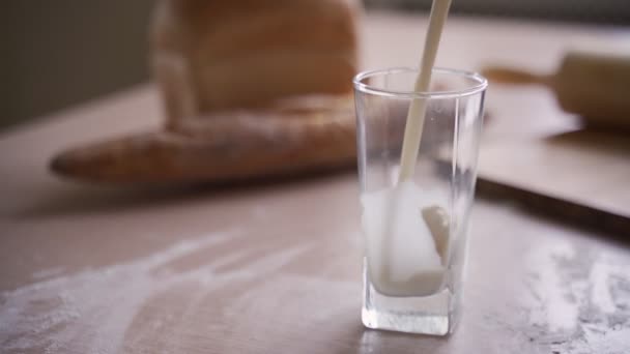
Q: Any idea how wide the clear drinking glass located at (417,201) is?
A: 2.3 inches
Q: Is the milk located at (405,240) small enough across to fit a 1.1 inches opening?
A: no
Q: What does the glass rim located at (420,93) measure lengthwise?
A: 2.8 inches
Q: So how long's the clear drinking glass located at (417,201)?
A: 5.4 inches
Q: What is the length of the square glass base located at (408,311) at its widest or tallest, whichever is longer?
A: 2.0 inches
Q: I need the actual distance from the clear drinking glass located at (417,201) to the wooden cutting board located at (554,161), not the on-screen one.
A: 10.1 inches
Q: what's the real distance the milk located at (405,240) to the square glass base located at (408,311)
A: 1.5 inches
